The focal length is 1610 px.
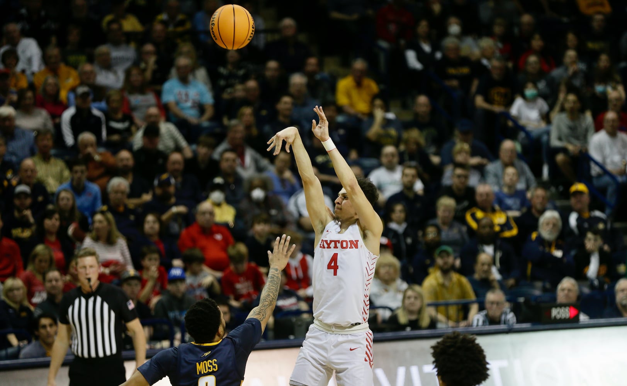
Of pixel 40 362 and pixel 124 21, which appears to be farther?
pixel 124 21

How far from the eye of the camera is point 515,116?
30.5 m

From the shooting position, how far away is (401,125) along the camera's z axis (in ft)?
97.8

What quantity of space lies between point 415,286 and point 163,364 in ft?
30.4

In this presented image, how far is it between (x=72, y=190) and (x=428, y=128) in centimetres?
900

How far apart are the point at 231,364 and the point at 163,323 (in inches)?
288

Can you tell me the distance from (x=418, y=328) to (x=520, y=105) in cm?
1197

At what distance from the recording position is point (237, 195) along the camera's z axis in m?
24.9

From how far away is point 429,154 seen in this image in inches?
1127

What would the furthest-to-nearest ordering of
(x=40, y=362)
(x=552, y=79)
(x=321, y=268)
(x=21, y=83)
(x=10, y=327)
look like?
(x=552, y=79), (x=21, y=83), (x=10, y=327), (x=40, y=362), (x=321, y=268)

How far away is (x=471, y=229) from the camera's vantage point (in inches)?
972

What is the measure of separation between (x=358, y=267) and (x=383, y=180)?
1388 cm

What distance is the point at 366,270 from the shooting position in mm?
12672

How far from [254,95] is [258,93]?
6.8 inches

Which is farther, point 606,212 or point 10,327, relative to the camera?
point 606,212

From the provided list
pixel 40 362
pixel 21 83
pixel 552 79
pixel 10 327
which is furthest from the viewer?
pixel 552 79

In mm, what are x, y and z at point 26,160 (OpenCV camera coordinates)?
(-3943, -443, 22078)

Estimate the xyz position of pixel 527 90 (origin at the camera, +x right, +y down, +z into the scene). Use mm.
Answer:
(4026, -1937, 30234)

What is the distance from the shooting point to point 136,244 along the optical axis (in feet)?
70.7

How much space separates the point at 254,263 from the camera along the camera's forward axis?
71.9 ft

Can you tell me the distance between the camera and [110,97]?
25.2 m

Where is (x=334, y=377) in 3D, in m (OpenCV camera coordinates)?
(0.21, 1.87, 16.28)

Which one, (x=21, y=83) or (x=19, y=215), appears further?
(x=21, y=83)
